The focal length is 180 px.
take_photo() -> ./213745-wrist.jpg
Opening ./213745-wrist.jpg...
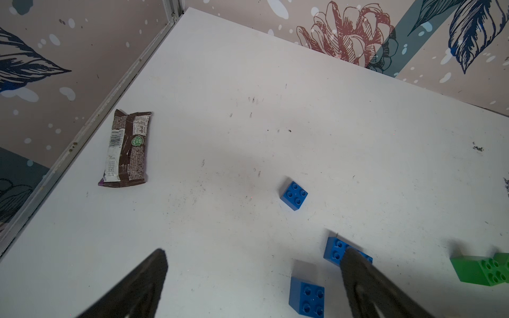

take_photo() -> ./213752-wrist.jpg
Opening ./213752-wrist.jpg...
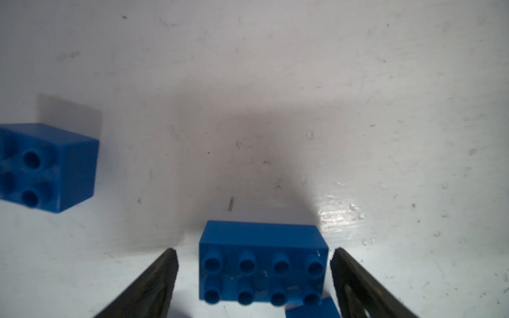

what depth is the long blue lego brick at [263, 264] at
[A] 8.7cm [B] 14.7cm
A

